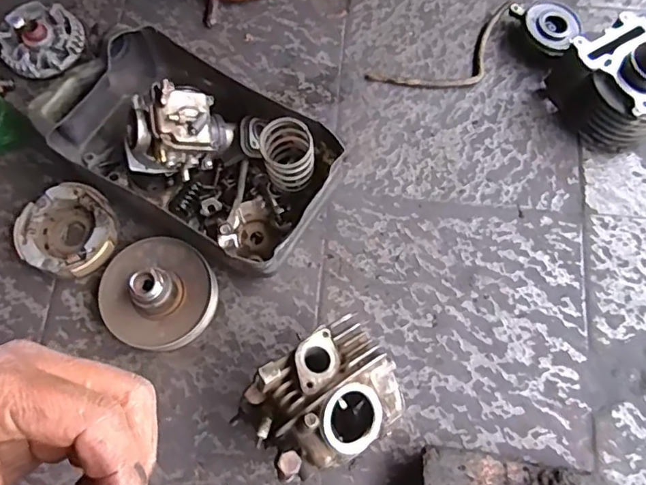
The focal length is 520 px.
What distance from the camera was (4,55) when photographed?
674mm

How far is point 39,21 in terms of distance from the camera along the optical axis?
68.5 centimetres

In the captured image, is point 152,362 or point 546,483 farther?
point 152,362

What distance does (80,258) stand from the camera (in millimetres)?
584

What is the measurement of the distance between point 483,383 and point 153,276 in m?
0.365

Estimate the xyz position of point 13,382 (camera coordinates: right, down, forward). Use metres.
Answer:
(-0.109, 0.049, 0.185)

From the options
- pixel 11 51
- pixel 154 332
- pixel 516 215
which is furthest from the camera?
pixel 11 51

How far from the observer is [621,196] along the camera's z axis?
61.9 cm

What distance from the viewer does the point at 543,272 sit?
59.3 cm

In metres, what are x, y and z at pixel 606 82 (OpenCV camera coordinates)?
(0.316, -0.178, 0.581)

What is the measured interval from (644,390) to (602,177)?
249 millimetres

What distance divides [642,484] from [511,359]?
0.177 m

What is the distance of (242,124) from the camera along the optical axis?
591mm

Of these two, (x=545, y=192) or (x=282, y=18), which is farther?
(x=282, y=18)

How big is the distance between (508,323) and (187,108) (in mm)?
410

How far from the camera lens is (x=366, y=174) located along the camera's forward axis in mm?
633

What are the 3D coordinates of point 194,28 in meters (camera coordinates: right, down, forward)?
(-0.170, -0.283, 0.706)

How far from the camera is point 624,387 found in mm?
550

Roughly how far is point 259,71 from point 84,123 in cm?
22.1

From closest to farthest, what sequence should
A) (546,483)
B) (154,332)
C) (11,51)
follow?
(546,483) → (154,332) → (11,51)

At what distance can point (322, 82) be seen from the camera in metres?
0.673

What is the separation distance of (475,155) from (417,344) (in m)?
0.243

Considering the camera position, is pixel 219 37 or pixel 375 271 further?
pixel 219 37
